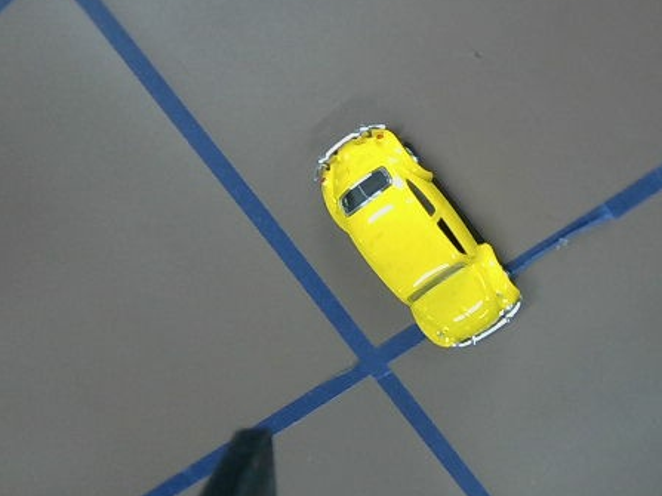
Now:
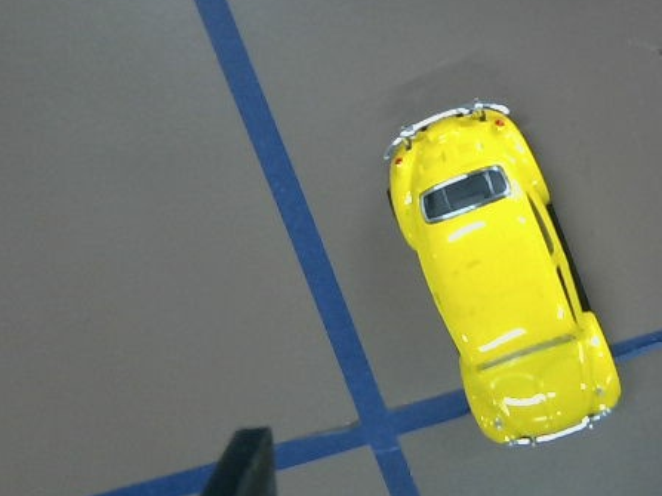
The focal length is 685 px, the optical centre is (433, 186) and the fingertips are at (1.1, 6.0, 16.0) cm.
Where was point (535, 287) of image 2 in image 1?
[425, 239]
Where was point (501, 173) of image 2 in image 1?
[385, 171]
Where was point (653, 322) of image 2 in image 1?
[534, 238]
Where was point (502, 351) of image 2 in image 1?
[422, 285]
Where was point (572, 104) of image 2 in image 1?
[430, 107]
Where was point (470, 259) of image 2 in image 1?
[377, 233]
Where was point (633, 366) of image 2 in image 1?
[530, 271]
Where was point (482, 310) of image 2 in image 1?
[396, 262]
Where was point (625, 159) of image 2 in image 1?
[478, 134]
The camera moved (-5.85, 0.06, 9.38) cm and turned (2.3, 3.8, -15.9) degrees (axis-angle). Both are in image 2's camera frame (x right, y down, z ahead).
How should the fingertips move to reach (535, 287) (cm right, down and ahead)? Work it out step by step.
In image 1: (425, 239)
Lens distortion: small
With the camera's turn undone = (425, 239) rotated by (-2.3, -3.8, 15.9) degrees = (362, 256)
Shift in x = 362 − 535 = -173 px
Pixels from centre = 362 − 433 = -71 px
Depth = (focal length × move right − pixels from centre × move ahead) ÷ shift = (685 × (-5.85) − (-71) × 9.38) ÷ (-173) = (-4007.25 − (-665.98)) ÷ (-173) = -3341.27 ÷ (-173) = 19.3 cm
Right of the camera = (x − centre x) × depth ÷ focal length = (535 − 433) × 19.3 ÷ 685 = 2.9 cm
Down from the camera = (y − centre y) × depth ÷ focal length = (287 − 186) × 19.3 ÷ 685 = 2.8 cm
From the fingertips = (right, down, depth) − fingertips = (2.9, 2.8, 19.3) − (1.1, 6.0, 16.0) = (1.8, -3.2, 3.3) cm
Would the fingertips close on that exact spot? no
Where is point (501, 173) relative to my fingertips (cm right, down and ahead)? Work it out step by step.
In image 1: (385, 171)
Lens distortion: small
With the camera's turn undone = (385, 171) rotated by (-2.3, -3.8, 15.9) degrees = (342, 179)
Shift in x = 342 − 501 = -159 px
Pixels from centre = 342 − 433 = -91 px
Depth = (focal length × move right − pixels from centre × move ahead) ÷ shift = (685 × (-5.85) − (-91) × 9.38) ÷ (-159) = (-4007.25 − (-853.58)) ÷ (-159) = -3153.67 ÷ (-159) = 19.8 cm
Right of the camera = (x − centre x) × depth ÷ focal length = (501 − 433) × 19.8 ÷ 685 = 2.0 cm
Down from the camera = (y − centre y) × depth ÷ focal length = (173 − 186) × 19.8 ÷ 685 = -0.4 cm
From the fingertips = (right, down, depth) − fingertips = (2.0, -0.4, 19.8) − (1.1, 6.0, 16.0) = (0.9, -6.4, 3.8) cm
Would the fingertips close on that exact spot? no
